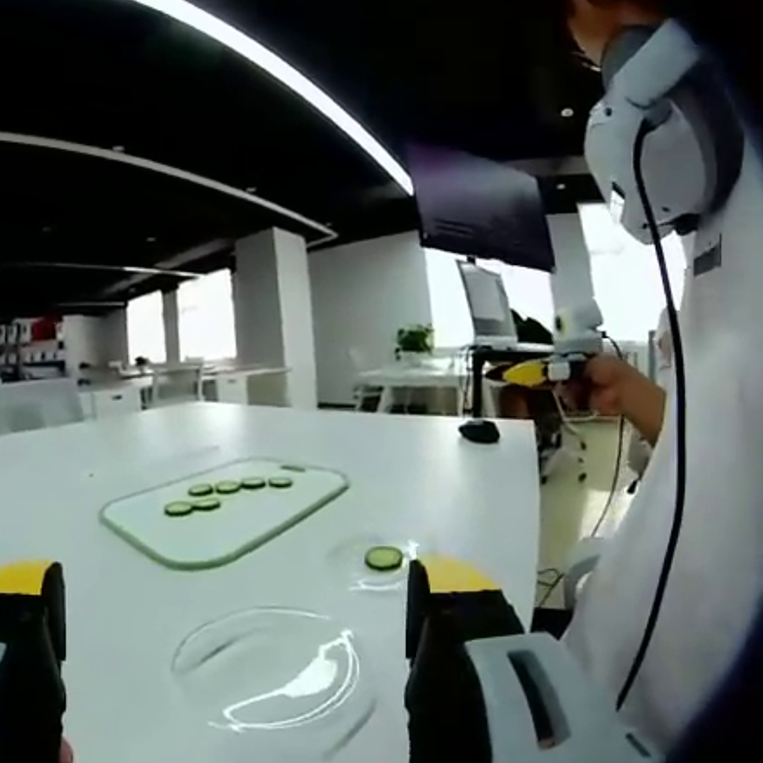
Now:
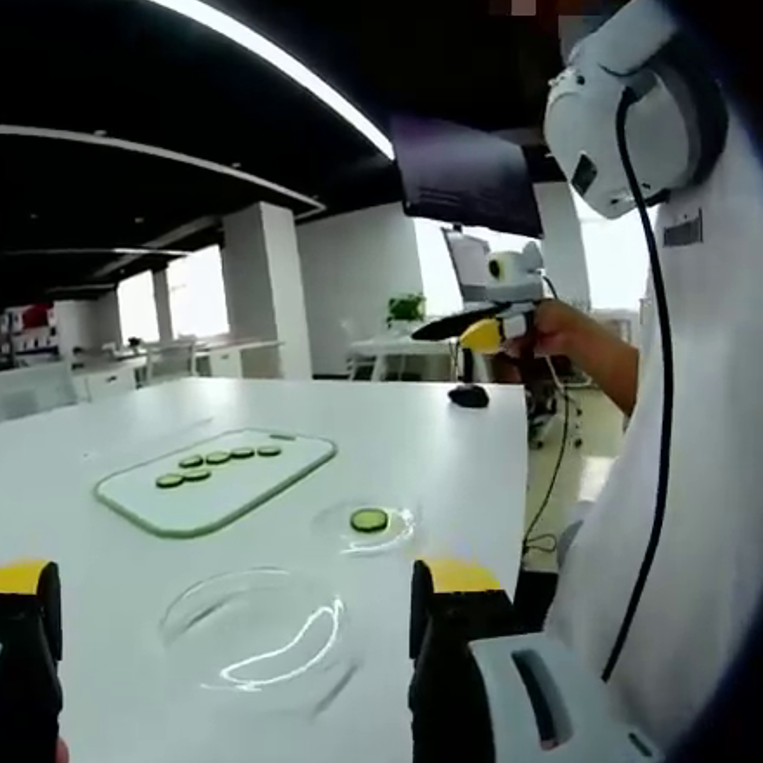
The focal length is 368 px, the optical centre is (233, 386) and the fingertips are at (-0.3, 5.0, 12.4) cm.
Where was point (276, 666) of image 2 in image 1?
[289, 707]
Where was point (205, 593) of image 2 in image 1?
[217, 631]
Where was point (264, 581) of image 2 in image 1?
[276, 620]
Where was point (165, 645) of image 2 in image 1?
[175, 682]
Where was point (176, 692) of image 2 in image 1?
[185, 728]
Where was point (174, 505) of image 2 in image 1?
[183, 534]
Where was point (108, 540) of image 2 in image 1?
[114, 565]
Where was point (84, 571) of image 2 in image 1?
[88, 597]
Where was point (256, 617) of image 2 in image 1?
[268, 655]
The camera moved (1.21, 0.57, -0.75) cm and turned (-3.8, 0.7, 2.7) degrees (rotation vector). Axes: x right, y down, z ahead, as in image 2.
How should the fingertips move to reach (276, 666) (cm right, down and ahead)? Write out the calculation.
Same point in image 1: (289, 707)
Lens distortion: too large to triangulate
Depth ≈ 15.4 cm
Right of the camera ≈ 2.3 cm
Down from the camera ≈ 15.1 cm
From the fingertips = (right, down, depth) - fingertips = (2.3, 15.1, 15.4) - (-0.3, 5.0, 12.4) = (2.6, 10.1, 3.0) cm
Would closing now pinch that exact spot? no
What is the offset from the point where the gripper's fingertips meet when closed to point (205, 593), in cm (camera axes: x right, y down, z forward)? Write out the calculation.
Same point in image 1: (217, 631)
Lens distortion: too large to triangulate
Depth ≈ 22.5 cm
Right of the camera ≈ -2.0 cm
Down from the camera ≈ 14.4 cm
From the fingertips = (right, down, depth) - fingertips = (-2.0, 14.4, 22.5) - (-0.3, 5.0, 12.4) = (-1.7, 9.4, 10.1) cm
Would closing now pinch that exact spot? no
